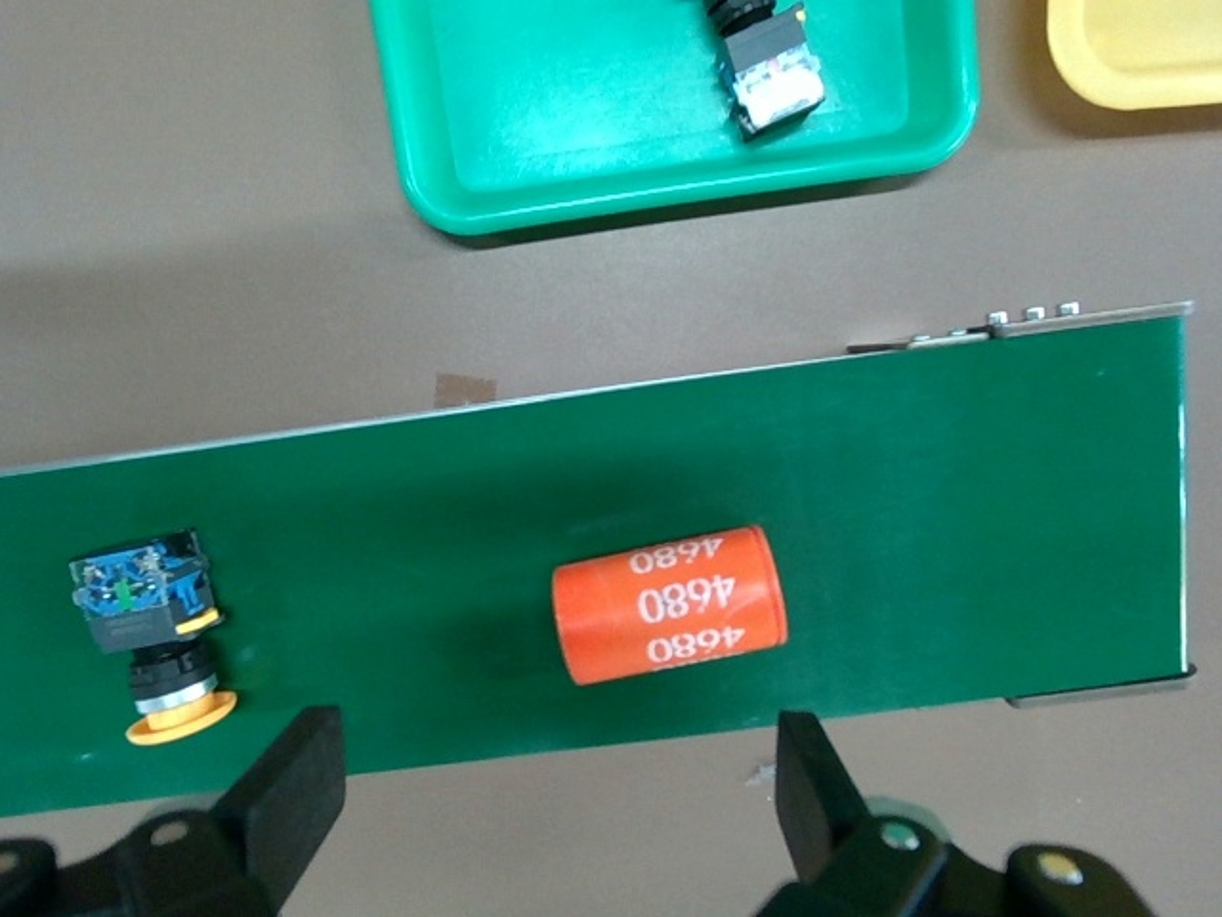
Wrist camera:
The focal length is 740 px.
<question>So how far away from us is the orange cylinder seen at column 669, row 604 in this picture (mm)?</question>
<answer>The depth is 245 mm.</answer>
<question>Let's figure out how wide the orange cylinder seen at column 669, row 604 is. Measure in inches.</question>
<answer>My estimate is 1.6 in.</answer>
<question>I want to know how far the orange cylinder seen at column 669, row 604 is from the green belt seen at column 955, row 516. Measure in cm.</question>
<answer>About 13.1 cm apart.</answer>
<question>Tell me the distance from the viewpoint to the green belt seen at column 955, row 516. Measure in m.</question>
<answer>Maybe 0.295 m.</answer>
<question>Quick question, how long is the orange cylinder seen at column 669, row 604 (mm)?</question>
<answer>Estimated 76 mm.</answer>
